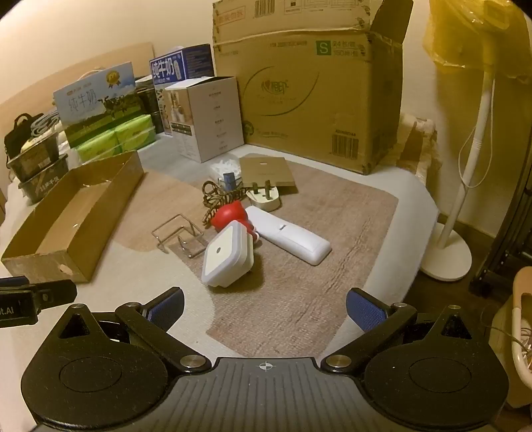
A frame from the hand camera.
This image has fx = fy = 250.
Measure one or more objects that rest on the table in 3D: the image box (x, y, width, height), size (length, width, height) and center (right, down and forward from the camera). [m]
white plastic container: [201, 221, 53, 66], [0.060, 0.056, 0.054], [-0.042, 0.049, 0.275] m

